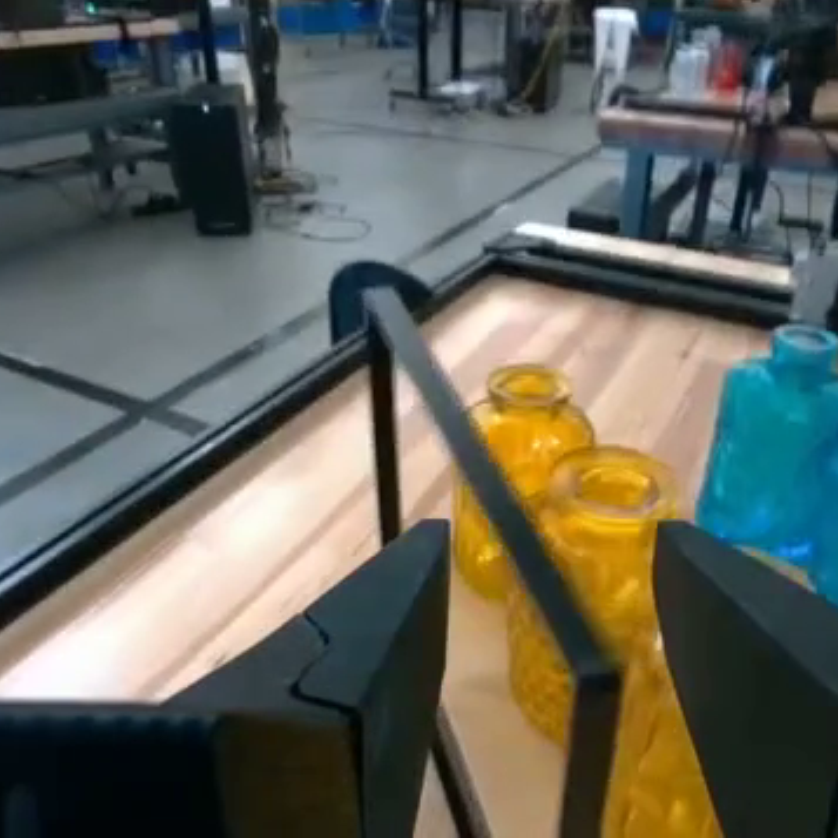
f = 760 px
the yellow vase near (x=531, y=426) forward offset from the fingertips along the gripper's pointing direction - 19.7cm
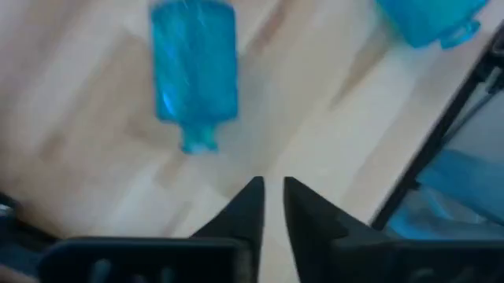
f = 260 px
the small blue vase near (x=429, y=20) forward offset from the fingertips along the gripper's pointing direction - 16.4cm
